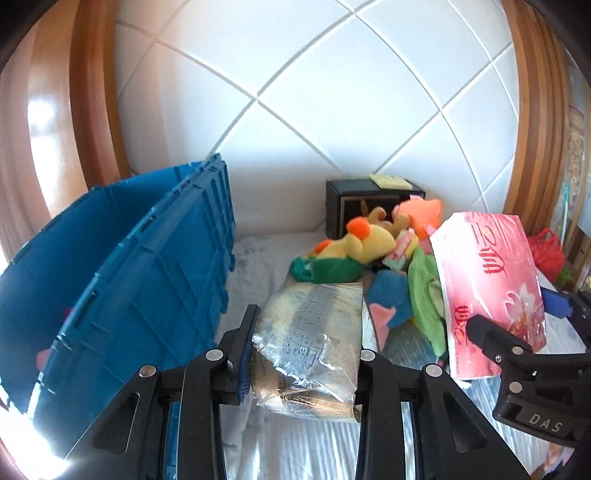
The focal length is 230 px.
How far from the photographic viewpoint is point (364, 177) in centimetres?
66.9

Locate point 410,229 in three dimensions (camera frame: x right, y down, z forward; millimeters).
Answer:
(242, -46, 417)

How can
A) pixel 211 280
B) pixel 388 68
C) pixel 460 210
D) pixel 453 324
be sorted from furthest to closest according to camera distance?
pixel 460 210
pixel 388 68
pixel 211 280
pixel 453 324

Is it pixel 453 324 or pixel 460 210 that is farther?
pixel 460 210

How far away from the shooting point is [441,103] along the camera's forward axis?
0.517 meters

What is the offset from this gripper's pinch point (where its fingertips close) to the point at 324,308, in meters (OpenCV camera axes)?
(0.015, -0.010, -0.034)

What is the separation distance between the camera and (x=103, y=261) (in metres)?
0.468

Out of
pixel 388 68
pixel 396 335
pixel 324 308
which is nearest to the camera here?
pixel 324 308

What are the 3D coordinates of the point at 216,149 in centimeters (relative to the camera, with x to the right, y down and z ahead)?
(-22.5, -30.9, 61.1)

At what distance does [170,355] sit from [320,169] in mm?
633

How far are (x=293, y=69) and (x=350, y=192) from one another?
39.2cm

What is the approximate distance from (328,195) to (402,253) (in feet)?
1.016

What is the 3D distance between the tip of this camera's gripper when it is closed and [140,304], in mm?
126

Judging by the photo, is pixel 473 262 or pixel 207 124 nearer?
pixel 473 262

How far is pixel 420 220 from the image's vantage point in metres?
0.466

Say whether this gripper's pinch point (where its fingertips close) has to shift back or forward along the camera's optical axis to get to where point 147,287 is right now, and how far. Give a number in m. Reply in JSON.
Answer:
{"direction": "forward", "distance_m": 0.038}

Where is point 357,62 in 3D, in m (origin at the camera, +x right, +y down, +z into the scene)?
(0.189, -0.548, 0.468)

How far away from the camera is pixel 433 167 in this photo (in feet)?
2.160

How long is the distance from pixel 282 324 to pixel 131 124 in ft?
2.630

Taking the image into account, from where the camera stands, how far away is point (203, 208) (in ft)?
1.075

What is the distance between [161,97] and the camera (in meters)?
0.487

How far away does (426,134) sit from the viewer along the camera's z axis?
1.935 ft

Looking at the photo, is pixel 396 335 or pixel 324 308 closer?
pixel 324 308

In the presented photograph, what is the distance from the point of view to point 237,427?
0.905ft

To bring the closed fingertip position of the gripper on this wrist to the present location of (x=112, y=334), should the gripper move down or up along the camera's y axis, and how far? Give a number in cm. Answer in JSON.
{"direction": "down", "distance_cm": 2.2}

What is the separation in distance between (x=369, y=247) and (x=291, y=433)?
0.355 meters

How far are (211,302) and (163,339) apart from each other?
141mm
